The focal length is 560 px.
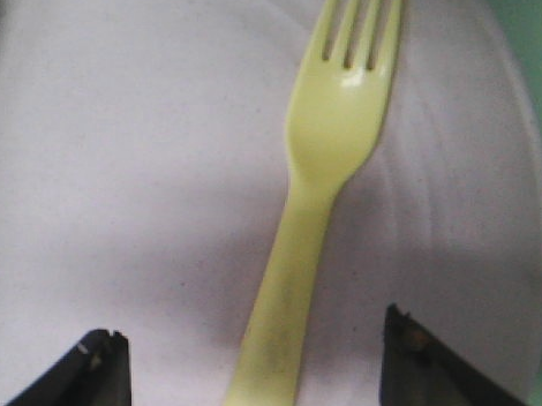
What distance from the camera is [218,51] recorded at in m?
0.157

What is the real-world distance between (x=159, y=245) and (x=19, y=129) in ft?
0.172

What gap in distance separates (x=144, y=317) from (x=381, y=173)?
7.9 centimetres

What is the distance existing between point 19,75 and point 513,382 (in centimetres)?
16.2

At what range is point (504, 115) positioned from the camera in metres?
0.153

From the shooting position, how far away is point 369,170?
0.156m

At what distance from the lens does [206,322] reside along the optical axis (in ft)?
0.531

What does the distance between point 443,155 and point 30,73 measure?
0.117 m

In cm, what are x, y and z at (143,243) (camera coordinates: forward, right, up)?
(16.1, -3.7, -1.2)

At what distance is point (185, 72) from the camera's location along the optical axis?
0.518 feet

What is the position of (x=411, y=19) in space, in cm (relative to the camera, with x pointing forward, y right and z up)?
(15.1, 3.6, 4.8)

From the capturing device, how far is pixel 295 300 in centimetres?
15.5

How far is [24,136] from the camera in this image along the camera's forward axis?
16.1 cm

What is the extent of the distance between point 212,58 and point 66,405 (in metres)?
0.103

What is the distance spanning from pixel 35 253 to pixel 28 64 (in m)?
0.054

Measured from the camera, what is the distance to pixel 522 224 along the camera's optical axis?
0.155 m

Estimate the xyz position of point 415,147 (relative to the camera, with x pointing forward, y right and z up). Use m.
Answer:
(0.155, 0.039, 0.015)

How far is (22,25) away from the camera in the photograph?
159 mm
